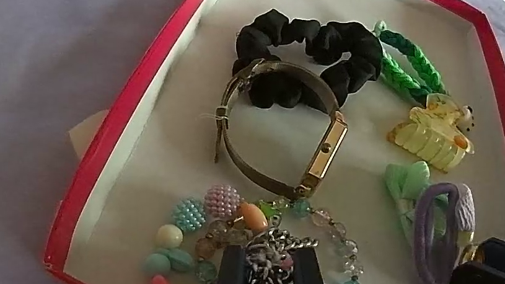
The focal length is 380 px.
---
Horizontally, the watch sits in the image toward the right.
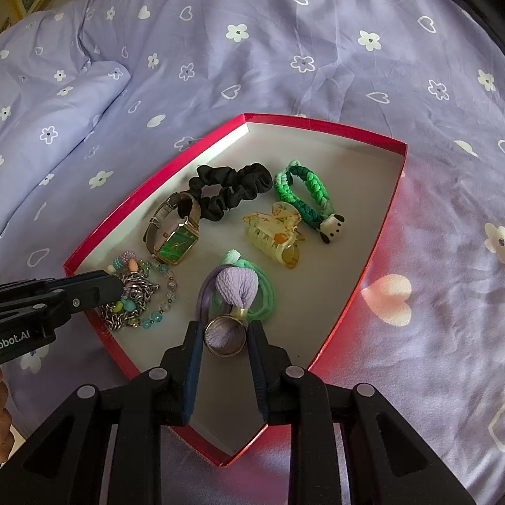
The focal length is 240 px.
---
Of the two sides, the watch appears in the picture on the left.
